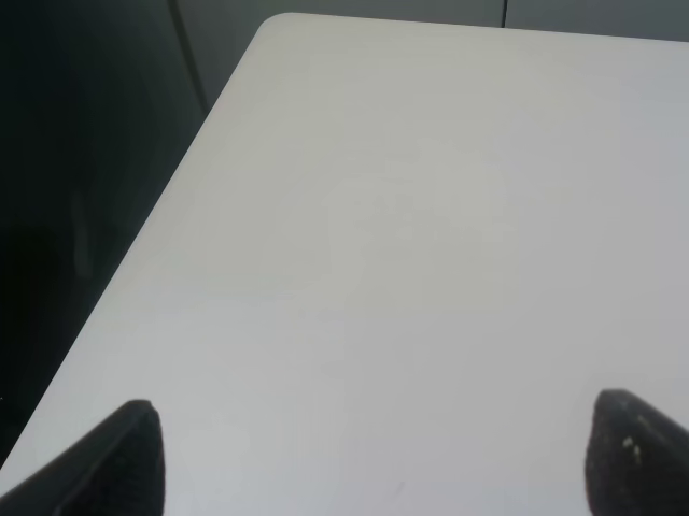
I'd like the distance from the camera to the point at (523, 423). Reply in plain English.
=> 15.2 inches, roughly.
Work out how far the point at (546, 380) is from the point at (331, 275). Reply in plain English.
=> Roughly 6.3 inches in a straight line.
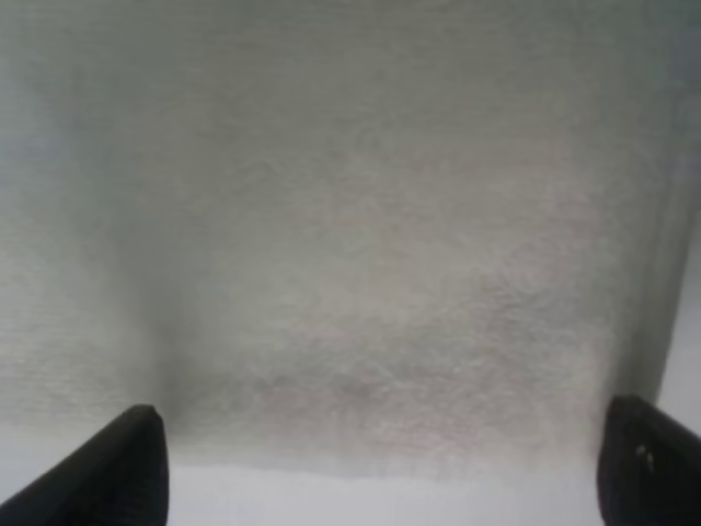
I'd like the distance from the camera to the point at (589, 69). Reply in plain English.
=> 4.4 inches, roughly.
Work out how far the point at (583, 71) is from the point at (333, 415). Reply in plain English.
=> Roughly 3.2 inches in a straight line.
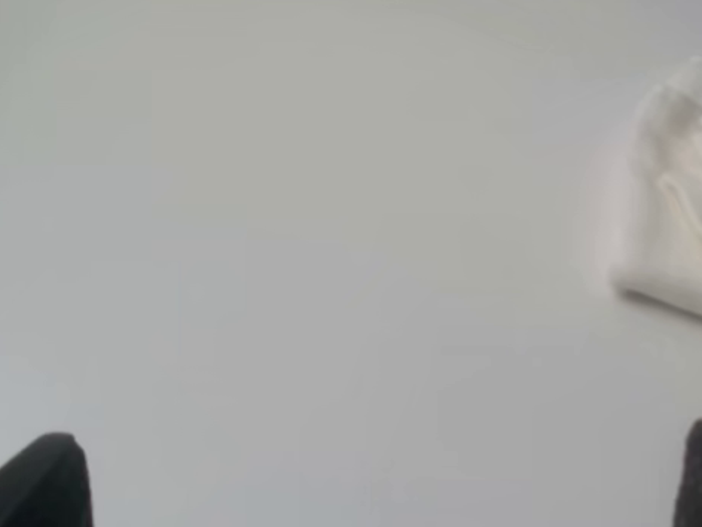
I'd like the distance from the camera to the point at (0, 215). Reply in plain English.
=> 18.6 inches, roughly.
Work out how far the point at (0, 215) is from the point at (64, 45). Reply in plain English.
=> Roughly 5.6 inches in a straight line.
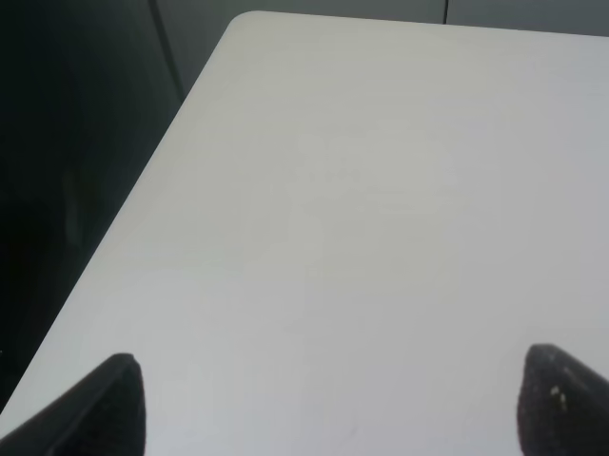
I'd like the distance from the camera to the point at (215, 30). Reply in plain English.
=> 34.2 inches, roughly.
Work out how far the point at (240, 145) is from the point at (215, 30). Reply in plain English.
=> Roughly 15.6 inches in a straight line.
